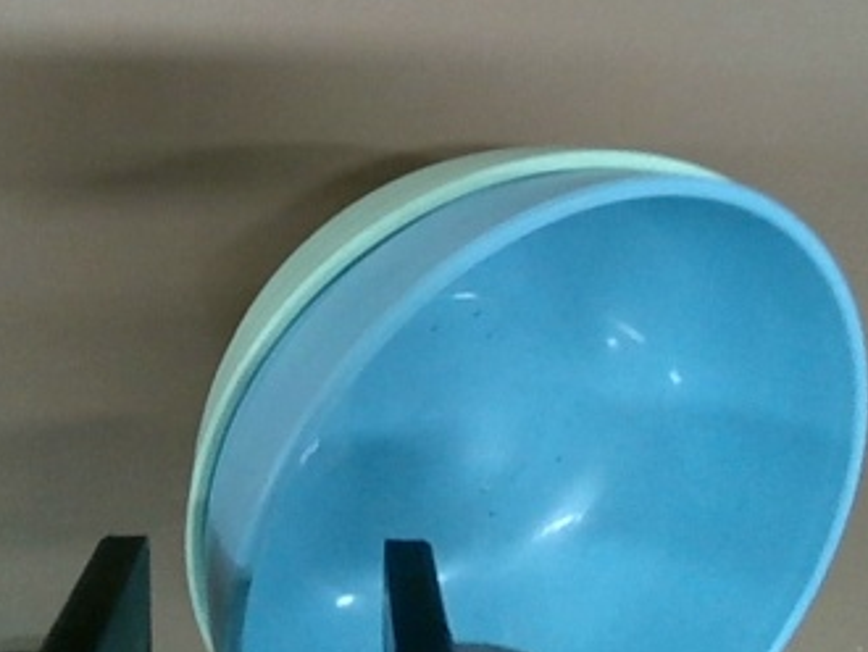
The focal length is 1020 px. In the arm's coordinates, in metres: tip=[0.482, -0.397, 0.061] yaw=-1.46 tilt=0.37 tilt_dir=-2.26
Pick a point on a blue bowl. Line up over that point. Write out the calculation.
Blue bowl: at (587, 379)
Where the gripper would land: (201, 395)
Offset right in the image ≈ 0.082 m
Offset up in the image ≈ 0.003 m
Image right, in the arm's axes = (cos(yaw), sin(yaw)) = (cos(-1.46), sin(-1.46)) = (0.111, -0.994)
Image up, in the arm's axes = (-sin(yaw), cos(yaw)) = (0.994, 0.111)
Move = offset right · image right + offset up · image up = 0.082 · (0.111, -0.994) + 0.003 · (0.994, 0.111) = (0.012, -0.081) m
New position = tip + move = (0.482, -0.397) + (0.012, -0.081) = (0.494, -0.478) m
Distance to move = √(0.012² + (-0.081)²) = 0.082 m
Lined up to begin with (within 0.02 m)? 0.082 ≥ 0.02, so no
